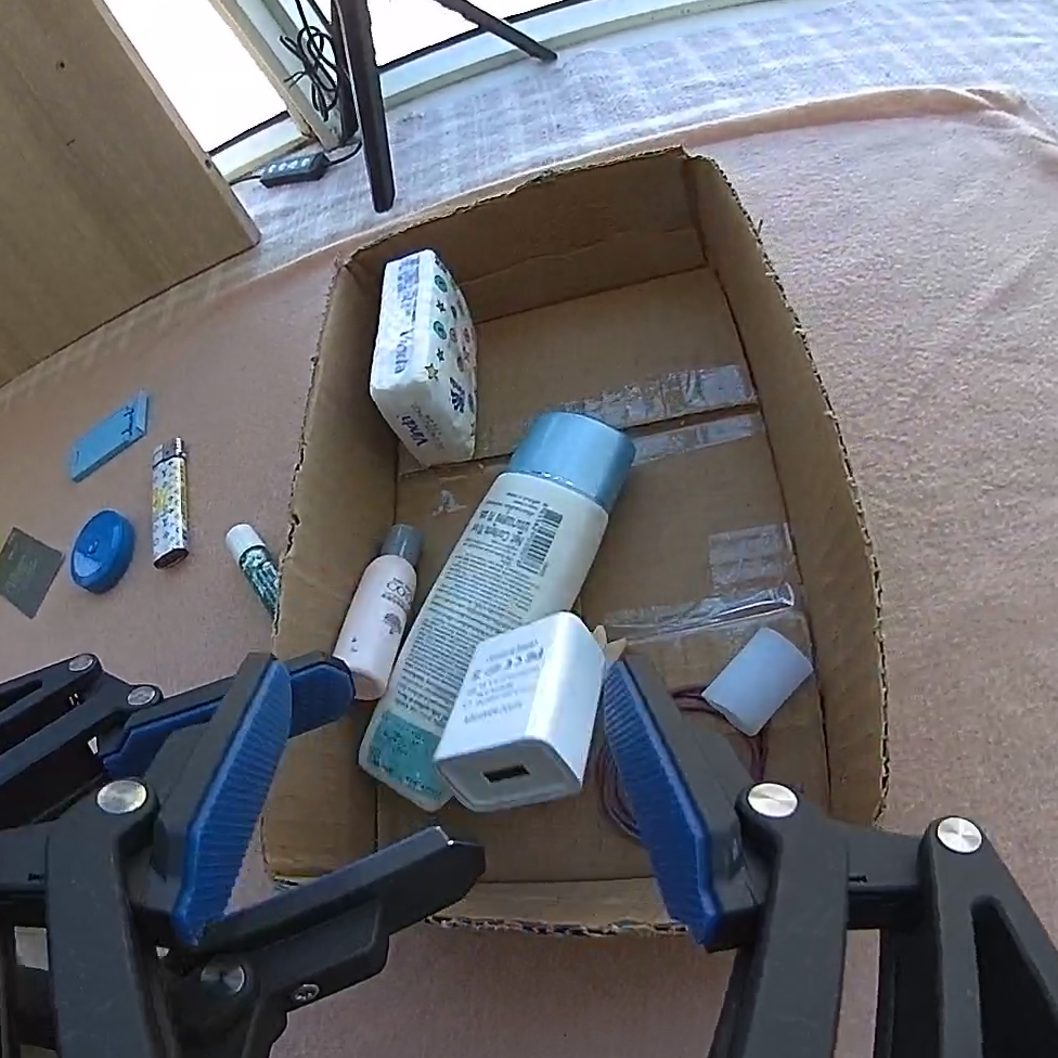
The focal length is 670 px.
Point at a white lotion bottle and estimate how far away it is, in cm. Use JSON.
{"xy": [523, 556], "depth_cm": 21.6}
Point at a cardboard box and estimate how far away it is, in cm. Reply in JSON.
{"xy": [624, 297], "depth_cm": 28.6}
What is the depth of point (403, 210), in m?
0.407
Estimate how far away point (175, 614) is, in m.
0.323
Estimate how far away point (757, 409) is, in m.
0.235
